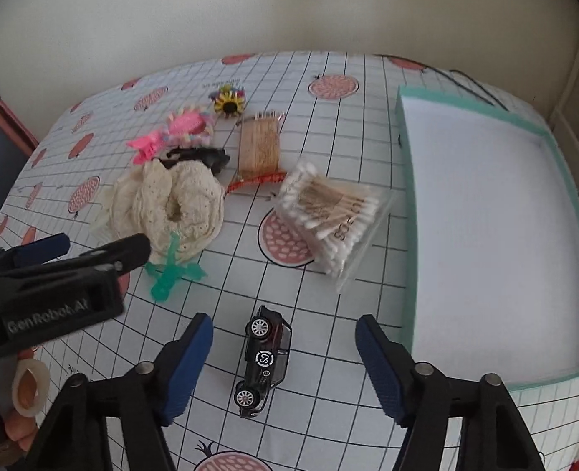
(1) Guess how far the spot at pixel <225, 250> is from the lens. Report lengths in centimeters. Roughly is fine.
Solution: about 20 centimeters
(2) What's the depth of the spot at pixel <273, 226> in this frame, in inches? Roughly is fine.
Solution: about 8 inches
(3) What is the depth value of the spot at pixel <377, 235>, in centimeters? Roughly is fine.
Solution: about 19 centimeters
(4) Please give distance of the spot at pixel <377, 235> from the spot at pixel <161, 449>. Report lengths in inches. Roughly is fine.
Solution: about 7 inches
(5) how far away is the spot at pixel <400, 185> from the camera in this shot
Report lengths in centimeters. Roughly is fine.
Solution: about 21 centimeters
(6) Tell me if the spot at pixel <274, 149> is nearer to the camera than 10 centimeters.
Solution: no
